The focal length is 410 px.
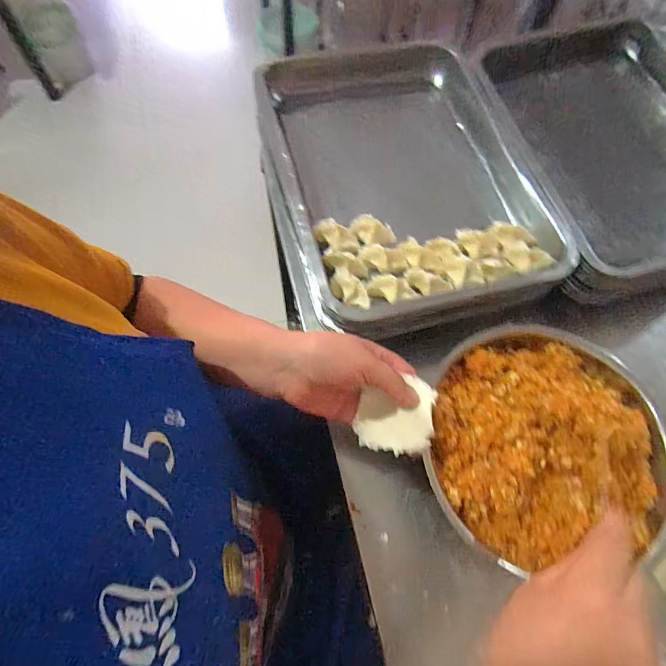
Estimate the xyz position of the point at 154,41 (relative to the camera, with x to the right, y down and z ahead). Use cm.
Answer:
(-25.1, -41.0, 57.7)

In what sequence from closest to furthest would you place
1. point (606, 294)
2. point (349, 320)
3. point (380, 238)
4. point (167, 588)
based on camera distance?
point (167, 588) → point (349, 320) → point (380, 238) → point (606, 294)

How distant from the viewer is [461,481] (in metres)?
0.360

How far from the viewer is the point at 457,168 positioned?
600 millimetres

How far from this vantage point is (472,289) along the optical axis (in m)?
0.412

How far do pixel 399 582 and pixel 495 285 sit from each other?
0.309 m

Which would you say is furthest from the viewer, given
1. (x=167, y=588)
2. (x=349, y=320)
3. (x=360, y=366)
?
(x=349, y=320)

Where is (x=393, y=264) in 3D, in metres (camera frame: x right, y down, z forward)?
(0.065, -0.073, 0.440)

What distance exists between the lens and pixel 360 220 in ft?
1.472

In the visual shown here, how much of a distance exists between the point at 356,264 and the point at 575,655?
1.118 ft

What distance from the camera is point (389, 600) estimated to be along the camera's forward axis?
1.308 feet

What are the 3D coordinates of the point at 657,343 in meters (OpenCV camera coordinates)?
(0.427, 0.014, 0.540)

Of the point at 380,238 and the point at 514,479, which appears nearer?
the point at 514,479

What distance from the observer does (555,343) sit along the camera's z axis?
0.420 metres

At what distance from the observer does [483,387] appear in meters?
0.413

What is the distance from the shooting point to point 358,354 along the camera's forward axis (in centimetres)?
34.3

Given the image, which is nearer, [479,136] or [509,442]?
[509,442]

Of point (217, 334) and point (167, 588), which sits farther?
point (217, 334)

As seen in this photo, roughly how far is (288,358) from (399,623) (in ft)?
0.916

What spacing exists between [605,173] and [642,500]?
0.523 metres

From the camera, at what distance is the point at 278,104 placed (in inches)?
21.65

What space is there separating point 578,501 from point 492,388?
11.9 centimetres

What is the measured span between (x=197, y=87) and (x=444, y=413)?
56.2 centimetres
